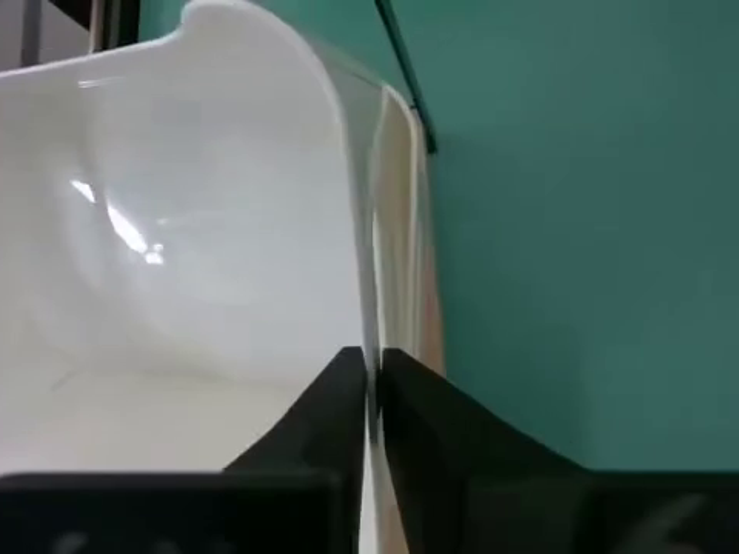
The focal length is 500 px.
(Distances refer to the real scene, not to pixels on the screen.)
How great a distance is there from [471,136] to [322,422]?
232 millimetres

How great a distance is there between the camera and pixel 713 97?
0.807ft

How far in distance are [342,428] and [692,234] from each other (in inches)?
9.35

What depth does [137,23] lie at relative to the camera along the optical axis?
0.331 metres

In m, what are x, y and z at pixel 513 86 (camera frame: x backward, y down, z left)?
(-0.269, -0.100, -0.075)

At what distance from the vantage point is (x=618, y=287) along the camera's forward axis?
25.1 centimetres

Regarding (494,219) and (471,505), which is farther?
(494,219)

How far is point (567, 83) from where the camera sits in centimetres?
26.2

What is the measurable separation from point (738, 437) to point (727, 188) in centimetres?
11.3

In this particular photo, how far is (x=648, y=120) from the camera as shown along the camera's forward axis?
252mm

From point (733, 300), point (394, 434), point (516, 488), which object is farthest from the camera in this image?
point (733, 300)

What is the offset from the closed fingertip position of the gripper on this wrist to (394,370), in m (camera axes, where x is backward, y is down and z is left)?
(0.018, -0.003, -0.004)

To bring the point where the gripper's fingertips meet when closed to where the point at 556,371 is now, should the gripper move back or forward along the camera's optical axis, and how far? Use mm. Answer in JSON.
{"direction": "forward", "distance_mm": 146}

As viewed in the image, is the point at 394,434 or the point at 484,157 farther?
the point at 484,157

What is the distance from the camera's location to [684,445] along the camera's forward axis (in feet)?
0.789

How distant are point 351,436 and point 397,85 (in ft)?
0.831

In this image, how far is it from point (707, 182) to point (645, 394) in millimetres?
103

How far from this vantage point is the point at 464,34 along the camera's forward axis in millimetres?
277

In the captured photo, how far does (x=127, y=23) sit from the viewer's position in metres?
0.326

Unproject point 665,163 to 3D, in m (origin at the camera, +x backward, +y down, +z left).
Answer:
(-0.249, -0.054, -0.141)

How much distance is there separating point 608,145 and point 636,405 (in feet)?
0.416

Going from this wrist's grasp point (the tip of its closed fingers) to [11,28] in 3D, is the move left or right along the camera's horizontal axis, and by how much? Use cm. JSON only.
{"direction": "left", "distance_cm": 28.2}

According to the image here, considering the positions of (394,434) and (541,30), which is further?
(541,30)

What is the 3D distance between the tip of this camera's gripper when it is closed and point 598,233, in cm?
18.7

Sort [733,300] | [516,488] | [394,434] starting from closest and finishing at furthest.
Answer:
[516,488] < [394,434] < [733,300]

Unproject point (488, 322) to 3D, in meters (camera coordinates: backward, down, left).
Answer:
(-0.265, 0.024, -0.061)

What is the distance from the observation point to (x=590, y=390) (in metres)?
0.252
